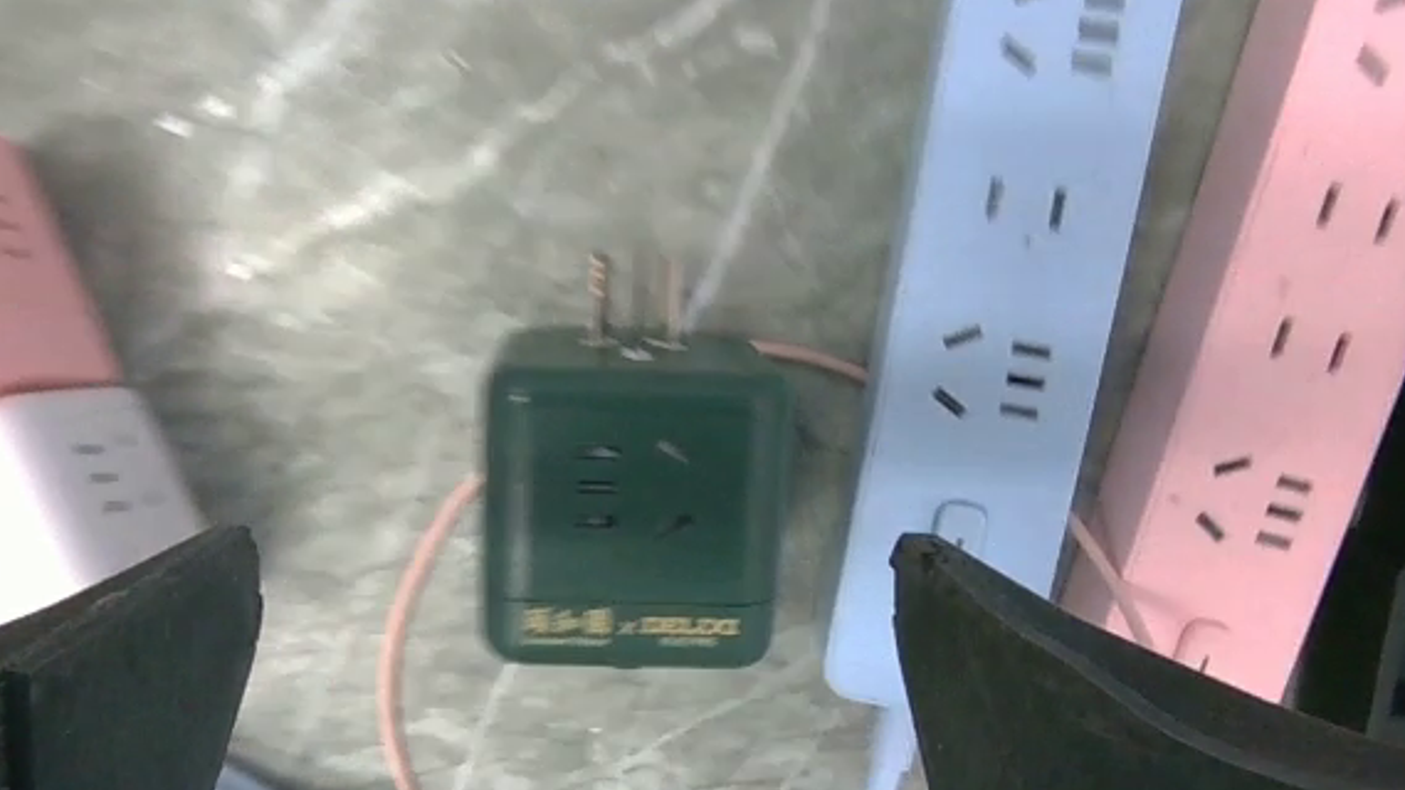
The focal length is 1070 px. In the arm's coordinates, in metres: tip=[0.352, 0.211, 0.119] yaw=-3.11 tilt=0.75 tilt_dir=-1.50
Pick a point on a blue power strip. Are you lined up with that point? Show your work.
Blue power strip: pixel (1013, 250)
Where the gripper would land, going straight down: (591, 488)
Error right in the image ≈ 0.083 m
Error up in the image ≈ 0.043 m
Image right, in the arm's axes = (cos(yaw), sin(yaw)) = (cos(-3.11), sin(-3.11)) = (-1.000, -0.032)
Image up, in the arm's axes = (-sin(yaw), cos(yaw)) = (0.032, -1.000)
Move = error right × image right + error up × image up = 0.083 × (-1.000, -0.032) + 0.043 × (0.032, -1.000) = (-0.082, -0.046) m
Target = tip + move = (0.352, 0.211) + (-0.082, -0.046) = (0.270, 0.165) m
Length of the move = √((-0.082)² + (-0.046)²) = 0.094 m
Lined up (within 0.02 m)? 0.094 ≥ 0.02, so no
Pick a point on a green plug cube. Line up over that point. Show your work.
Green plug cube: pixel (635, 492)
Where the gripper would land, going straight down: (591, 488)
Error right in the image ≈ 0.008 m
Error up in the image ≈ -0.001 m
Image right, in the arm's axes = (cos(yaw), sin(yaw)) = (cos(-3.11), sin(-3.11)) = (-1.000, -0.032)
Image up, in the arm's axes = (-sin(yaw), cos(yaw)) = (0.032, -1.000)
Move = error right × image right + error up × image up = 0.008 × (-1.000, -0.032) + (-0.001) × (0.032, -1.000) = (-0.008, 0.001) m
Target = tip + move = (0.352, 0.211) + (-0.008, 0.001) = (0.344, 0.212) m
Length of the move = √((-0.008)² + 0.001²) = 0.008 m
Already lined up (within 0.02 m)? 0.008 < 0.02, so yes
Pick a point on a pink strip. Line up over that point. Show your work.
Pink strip: pixel (1329, 250)
Where the gripper would land, going straight down: (591, 488)
Error right in the image ≈ 0.149 m
Error up in the image ≈ 0.043 m
Image right, in the arm's axes = (cos(yaw), sin(yaw)) = (cos(-3.11), sin(-3.11)) = (-1.000, -0.032)
Image up, in the arm's axes = (-sin(yaw), cos(yaw)) = (0.032, -1.000)
Move = error right × image right + error up × image up = 0.149 × (-1.000, -0.032) + 0.043 × (0.032, -1.000) = (-0.148, -0.048) m
Target = tip + move = (0.352, 0.211) + (-0.148, -0.048) = (0.204, 0.163) m
Length of the move = √((-0.148)² + (-0.048)²) = 0.156 m
Already lined up (within 0.02 m)? 0.156 ≥ 0.02, so no
